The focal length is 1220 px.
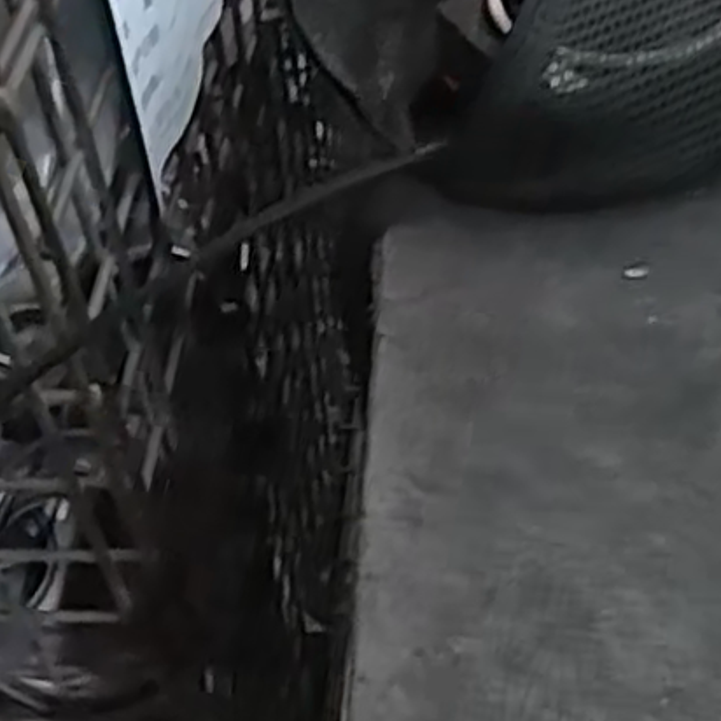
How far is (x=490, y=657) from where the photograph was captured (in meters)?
0.286

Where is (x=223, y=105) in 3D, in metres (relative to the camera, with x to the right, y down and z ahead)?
(-0.079, -0.146, 0.694)

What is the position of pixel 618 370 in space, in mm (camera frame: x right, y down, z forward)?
(72, 3, 341)

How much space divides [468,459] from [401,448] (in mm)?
18

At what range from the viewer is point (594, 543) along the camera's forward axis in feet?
1.000

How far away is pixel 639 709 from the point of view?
0.277m

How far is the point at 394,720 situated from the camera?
0.277 meters

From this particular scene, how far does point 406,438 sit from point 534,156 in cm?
10.0

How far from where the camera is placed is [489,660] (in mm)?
285

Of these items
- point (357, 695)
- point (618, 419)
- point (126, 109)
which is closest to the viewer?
point (357, 695)

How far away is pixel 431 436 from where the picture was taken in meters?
0.326

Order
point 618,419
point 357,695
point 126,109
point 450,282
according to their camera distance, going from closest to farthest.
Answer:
point 357,695 < point 618,419 < point 450,282 < point 126,109

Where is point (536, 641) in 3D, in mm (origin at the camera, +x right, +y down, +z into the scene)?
(41, 66, 287)

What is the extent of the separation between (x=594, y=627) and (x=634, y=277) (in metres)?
0.118

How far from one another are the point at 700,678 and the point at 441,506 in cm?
7.4

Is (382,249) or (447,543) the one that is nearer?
(447,543)

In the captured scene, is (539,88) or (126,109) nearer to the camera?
(539,88)

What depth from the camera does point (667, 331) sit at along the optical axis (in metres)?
0.349

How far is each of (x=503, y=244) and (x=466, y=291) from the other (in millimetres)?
23

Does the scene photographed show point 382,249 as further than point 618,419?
Yes

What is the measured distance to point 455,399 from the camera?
13.13 inches

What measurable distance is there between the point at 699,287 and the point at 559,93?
0.233ft

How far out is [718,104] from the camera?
376 millimetres
